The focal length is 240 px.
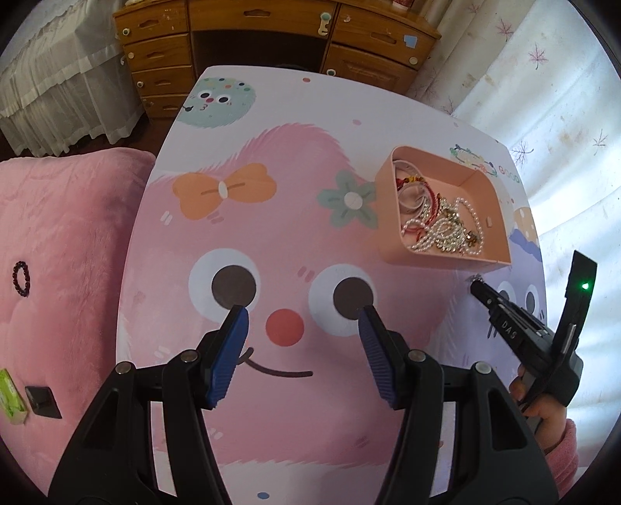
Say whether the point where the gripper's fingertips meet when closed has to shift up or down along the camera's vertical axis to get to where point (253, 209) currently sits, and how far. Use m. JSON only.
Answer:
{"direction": "up", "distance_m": 0.069}

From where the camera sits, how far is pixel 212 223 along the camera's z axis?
0.221m

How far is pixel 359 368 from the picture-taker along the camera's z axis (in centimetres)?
20.0

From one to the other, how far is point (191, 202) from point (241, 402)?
0.659ft

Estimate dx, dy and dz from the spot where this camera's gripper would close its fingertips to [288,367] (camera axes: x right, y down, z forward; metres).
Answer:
(-0.014, 0.075, 0.061)

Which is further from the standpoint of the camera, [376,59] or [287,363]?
[376,59]

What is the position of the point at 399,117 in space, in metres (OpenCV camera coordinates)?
(0.151, -0.200, 0.319)

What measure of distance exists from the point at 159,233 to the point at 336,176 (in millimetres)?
200

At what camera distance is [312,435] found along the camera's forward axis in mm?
172

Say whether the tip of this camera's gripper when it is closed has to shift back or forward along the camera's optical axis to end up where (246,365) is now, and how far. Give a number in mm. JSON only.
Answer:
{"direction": "forward", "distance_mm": 56}

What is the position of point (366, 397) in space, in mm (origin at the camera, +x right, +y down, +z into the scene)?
(60, 149, 191)

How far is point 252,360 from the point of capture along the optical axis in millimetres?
189

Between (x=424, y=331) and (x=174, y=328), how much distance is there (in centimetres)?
25.1

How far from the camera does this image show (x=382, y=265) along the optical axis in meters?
0.236

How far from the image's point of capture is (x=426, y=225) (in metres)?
0.246

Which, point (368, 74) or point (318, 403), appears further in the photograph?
point (368, 74)

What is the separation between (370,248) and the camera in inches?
9.43

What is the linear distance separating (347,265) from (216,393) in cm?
18.0

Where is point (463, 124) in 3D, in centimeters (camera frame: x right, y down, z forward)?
(32.0, -24.1, 36.1)

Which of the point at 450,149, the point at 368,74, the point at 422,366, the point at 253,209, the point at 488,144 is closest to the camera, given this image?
the point at 422,366

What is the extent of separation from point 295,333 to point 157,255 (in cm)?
15.3

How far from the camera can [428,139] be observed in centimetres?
31.5

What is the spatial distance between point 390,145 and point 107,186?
0.516 meters

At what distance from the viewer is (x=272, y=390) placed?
0.183 m

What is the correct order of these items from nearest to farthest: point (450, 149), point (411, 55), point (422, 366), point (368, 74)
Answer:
point (422, 366) < point (450, 149) < point (411, 55) < point (368, 74)

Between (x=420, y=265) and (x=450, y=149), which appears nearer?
(x=420, y=265)

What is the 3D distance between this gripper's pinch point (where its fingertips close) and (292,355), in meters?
0.092
